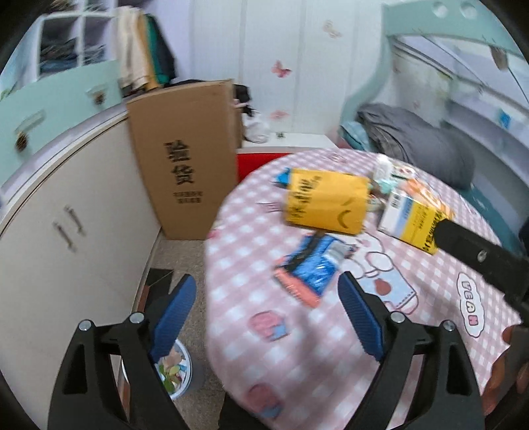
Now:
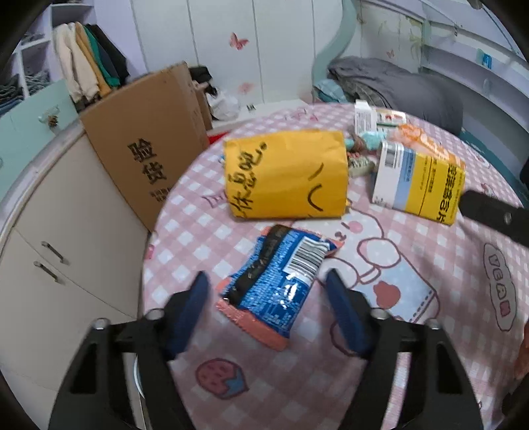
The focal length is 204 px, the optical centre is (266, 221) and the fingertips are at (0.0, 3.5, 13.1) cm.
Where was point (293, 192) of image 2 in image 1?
[329, 212]
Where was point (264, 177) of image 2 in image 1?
[314, 198]
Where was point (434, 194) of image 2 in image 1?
[422, 230]
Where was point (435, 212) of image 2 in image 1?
[422, 243]
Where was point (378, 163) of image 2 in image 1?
[386, 204]
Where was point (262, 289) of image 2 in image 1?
[307, 265]
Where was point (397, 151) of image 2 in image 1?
[401, 197]
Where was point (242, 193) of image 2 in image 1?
[297, 205]
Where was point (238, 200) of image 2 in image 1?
[294, 210]
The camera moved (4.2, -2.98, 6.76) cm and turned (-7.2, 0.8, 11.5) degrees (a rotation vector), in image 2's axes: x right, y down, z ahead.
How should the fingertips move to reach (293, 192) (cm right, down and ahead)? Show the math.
Match in image 1: (329, 212)
Lens distortion: too large to triangulate
Estimated depth ≈ 14.3 cm
Right of the camera = (x - centre x) × depth / focal length = (293 - 266) × 14.3 / 204 = 1.9 cm
Down from the camera = (y - centre y) × depth / focal length = (192 - 221) × 14.3 / 204 = -2.0 cm
From the fingertips = (right, down, depth) - fingertips = (1.9, -2.0, 14.3) - (0.0, 3.5, 13.1) = (1.9, -5.5, 1.2) cm
Is that point where the fingertips would close? no
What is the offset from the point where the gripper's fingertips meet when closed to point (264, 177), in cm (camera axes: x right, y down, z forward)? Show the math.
Match in image 1: (314, 198)
Lens distortion: small
With the camera's turn undone = (314, 198) rotated by (7.2, -0.8, -11.5) degrees = (304, 163)
Shift in x = 304 - 264 = 40 px
Pixels from centre = 304 - 266 = 38 px
Depth = (focal length × move right - pixels from centre × move ahead) / shift = (204 × 4.2 - 38 × 6.76) / 40 = (856.8 - 256.88) / 40 = 599.92 / 40 = 15.0 cm
Right of the camera = (x - centre x) × depth / focal length = (264 - 266) × 15.0 / 204 = -0.1 cm
Down from the camera = (y - centre y) × depth / focal length = (177 - 221) × 15.0 / 204 = -3.2 cm
From the fingertips = (right, down, depth) - fingertips = (-0.1, -3.2, 15.0) - (0.0, 3.5, 13.1) = (-0.1, -6.7, 1.9) cm
Is that point where the fingertips would close? no
